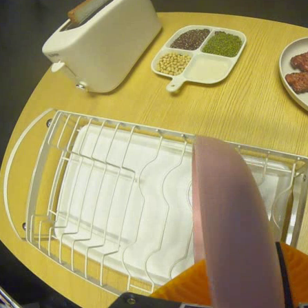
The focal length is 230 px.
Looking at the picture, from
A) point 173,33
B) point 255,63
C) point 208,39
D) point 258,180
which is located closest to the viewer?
point 258,180

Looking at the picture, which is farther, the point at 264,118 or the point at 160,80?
the point at 160,80

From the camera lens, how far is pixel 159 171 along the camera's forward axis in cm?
33.9

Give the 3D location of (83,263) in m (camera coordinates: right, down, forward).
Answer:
(-0.153, 0.211, 0.354)

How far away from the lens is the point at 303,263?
0.083 m

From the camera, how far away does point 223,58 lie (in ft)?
1.160

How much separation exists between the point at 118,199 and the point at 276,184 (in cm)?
23.7

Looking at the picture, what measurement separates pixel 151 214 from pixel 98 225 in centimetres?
10.3

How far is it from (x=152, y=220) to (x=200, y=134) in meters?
0.163

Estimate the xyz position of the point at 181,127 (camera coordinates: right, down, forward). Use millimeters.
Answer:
(42, -47, 354)

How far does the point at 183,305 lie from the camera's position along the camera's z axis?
0.069m

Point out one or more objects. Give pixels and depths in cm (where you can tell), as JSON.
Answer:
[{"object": "white toaster", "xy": [103, 39], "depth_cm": 32.9}, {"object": "pink plate", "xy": [234, 239]}, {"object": "wire dish rack", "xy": [86, 205]}]

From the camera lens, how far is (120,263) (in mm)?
320

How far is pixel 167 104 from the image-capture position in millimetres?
380

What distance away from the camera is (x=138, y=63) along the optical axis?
0.442m

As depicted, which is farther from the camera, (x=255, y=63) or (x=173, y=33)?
(x=173, y=33)

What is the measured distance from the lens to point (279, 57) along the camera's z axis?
33.5 centimetres

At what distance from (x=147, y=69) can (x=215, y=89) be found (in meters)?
0.156
